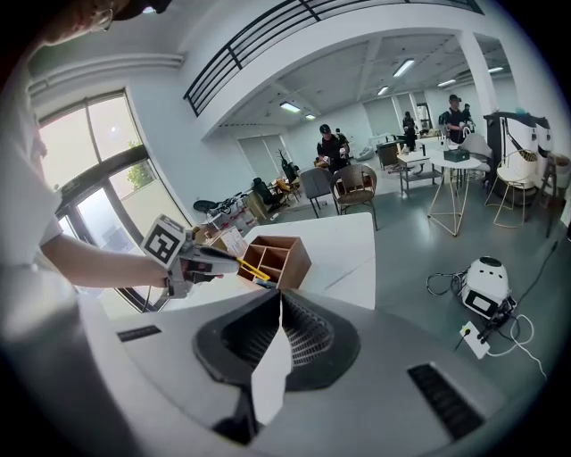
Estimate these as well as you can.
depth of the box at x=278, y=260 = 0.4 metres
depth at pixel x=217, y=119 = 2.1 metres
pixel x=388, y=234 depth (from camera) = 1.3 metres
camera-to-pixel x=310, y=109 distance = 3.9 metres
